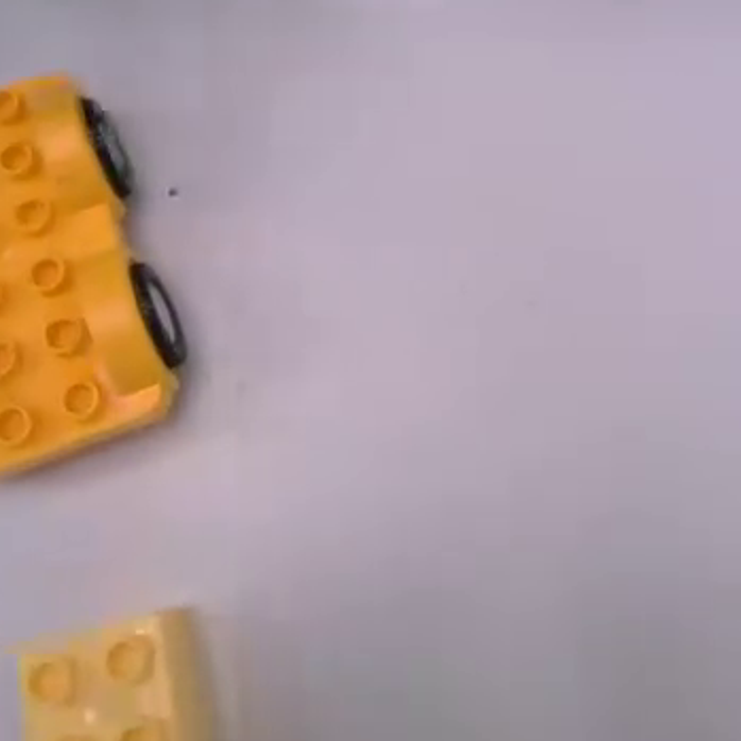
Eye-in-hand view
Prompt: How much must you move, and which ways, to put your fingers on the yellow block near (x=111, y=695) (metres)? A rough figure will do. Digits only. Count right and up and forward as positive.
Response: -0.05, -0.07, +0.04

